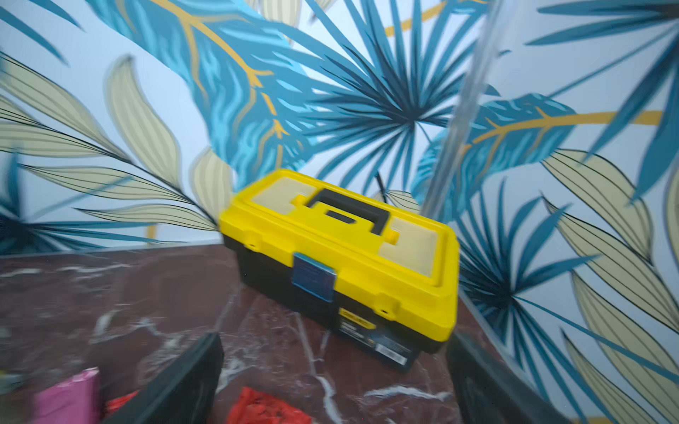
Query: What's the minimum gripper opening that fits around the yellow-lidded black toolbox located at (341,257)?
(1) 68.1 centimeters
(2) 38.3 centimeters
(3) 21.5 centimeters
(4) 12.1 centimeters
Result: 3
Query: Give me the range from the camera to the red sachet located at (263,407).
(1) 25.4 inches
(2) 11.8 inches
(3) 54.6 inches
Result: 2
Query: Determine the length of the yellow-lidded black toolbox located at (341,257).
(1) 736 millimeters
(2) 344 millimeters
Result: 2
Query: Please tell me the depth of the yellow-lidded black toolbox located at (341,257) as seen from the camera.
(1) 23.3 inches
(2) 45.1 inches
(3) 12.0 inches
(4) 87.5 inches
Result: 3
